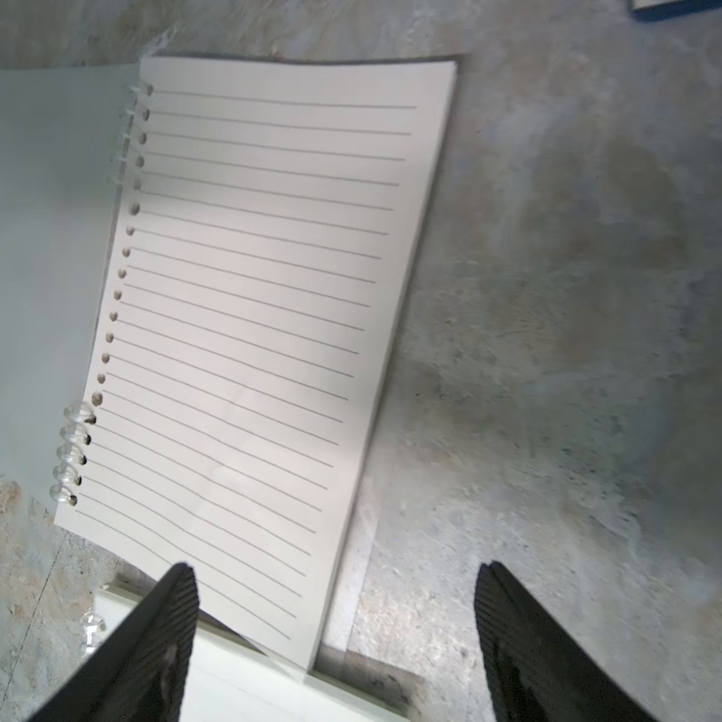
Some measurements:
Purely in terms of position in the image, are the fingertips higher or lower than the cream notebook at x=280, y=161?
lower
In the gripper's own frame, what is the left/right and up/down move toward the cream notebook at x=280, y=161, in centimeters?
left by 2.1 cm / up by 8.0 cm
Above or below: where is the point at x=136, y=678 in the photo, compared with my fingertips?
below
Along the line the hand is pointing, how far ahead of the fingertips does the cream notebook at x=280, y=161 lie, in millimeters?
about 119 mm
